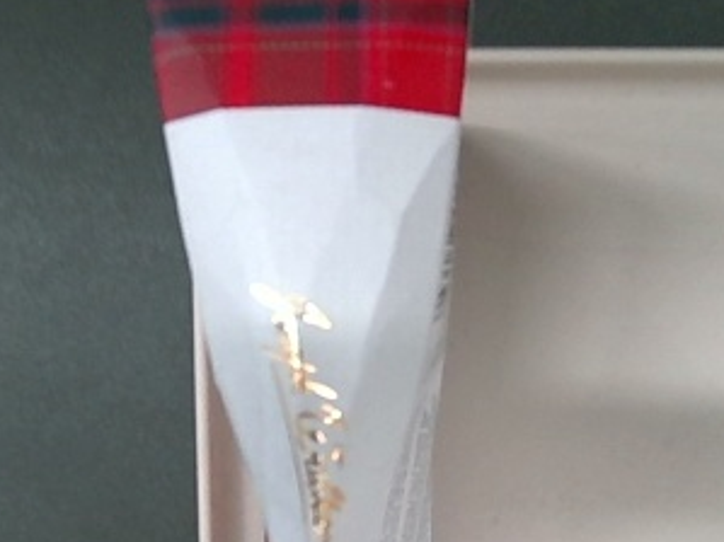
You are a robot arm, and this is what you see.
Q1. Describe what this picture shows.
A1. A white, faceted item with a red tartan section at the top and gold script lettering lies partly over a pale beige tray-like object, against a dark grey surface.

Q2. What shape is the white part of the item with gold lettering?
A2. It is faceted, with flat angled faces, and narrows toward the bottom of the picture.

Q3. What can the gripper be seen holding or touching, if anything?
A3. Nothing; no gripper is visible

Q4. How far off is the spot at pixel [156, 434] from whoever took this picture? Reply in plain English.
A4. Seen from the camera, the spot at pixel [156, 434] lies at a depth of 25 centimetres.

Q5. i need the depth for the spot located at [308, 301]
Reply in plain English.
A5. From where the picture was taken, the spot located at [308, 301] is about 12 centimetres away.

